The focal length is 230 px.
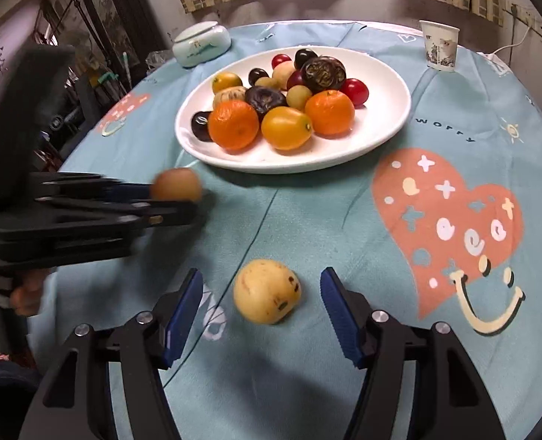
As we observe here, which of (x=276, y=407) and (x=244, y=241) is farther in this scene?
(x=244, y=241)

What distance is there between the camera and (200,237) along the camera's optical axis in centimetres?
17.8

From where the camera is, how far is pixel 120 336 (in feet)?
0.20

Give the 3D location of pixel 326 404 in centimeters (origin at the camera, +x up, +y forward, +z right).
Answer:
(-11.0, 10.0, 3.4)

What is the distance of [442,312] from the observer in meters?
0.11

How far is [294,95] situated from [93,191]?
194mm

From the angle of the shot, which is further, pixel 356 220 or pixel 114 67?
pixel 114 67

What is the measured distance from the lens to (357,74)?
9.08 inches

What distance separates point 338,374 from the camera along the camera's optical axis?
0.357 ft

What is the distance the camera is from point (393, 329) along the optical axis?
6.7 centimetres

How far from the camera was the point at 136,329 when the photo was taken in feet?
0.21

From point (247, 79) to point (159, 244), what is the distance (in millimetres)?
229

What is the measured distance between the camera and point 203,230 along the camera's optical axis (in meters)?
0.18

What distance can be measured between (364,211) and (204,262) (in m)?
0.12

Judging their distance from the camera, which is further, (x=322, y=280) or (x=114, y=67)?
(x=114, y=67)

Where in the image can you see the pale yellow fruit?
[267,291]

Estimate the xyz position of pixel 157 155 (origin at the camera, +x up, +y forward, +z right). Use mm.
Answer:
(80, 252, -141)

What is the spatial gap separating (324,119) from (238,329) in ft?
0.57
